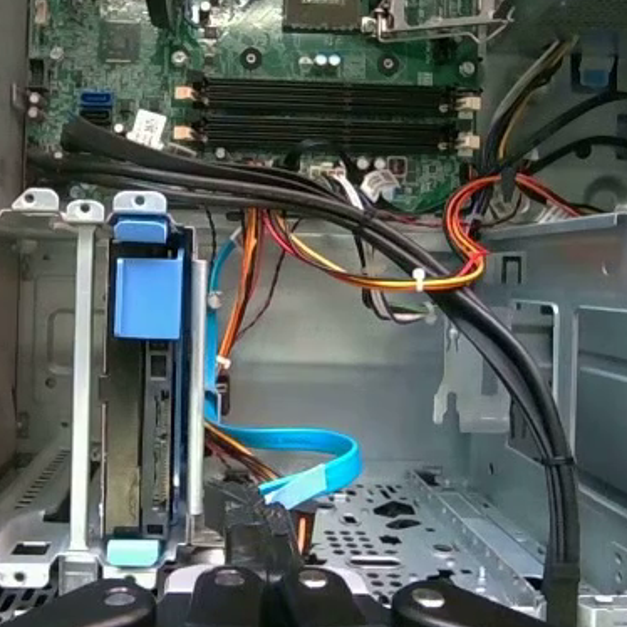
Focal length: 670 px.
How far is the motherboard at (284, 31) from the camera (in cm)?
36.0
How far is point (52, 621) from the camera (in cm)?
9.9
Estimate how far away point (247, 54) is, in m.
0.36
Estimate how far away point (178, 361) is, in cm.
22.6
